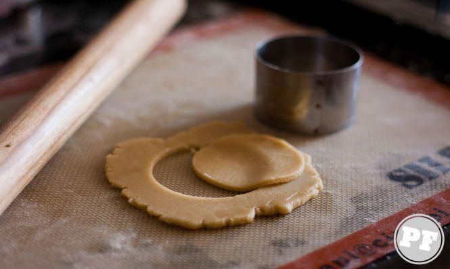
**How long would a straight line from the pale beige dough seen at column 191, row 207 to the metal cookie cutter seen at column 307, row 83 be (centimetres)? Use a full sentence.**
The pale beige dough seen at column 191, row 207 and the metal cookie cutter seen at column 307, row 83 sit about 14.0 cm from each other.

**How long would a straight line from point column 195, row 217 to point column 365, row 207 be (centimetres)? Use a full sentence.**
Point column 195, row 217 and point column 365, row 207 sit about 10.9 cm from each other.

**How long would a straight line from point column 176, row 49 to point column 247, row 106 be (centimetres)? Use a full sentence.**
Point column 176, row 49 and point column 247, row 106 sit about 14.3 cm from each other.

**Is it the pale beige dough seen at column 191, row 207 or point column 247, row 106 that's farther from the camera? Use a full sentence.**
Of the pale beige dough seen at column 191, row 207 and point column 247, row 106, the more remote from the camera is point column 247, row 106.

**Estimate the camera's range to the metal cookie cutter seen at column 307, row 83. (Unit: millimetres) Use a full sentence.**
In camera coordinates, the metal cookie cutter seen at column 307, row 83 has a depth of 619 mm.

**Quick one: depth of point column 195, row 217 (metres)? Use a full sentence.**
Along the camera's viewing axis, point column 195, row 217 is 0.530 m out.

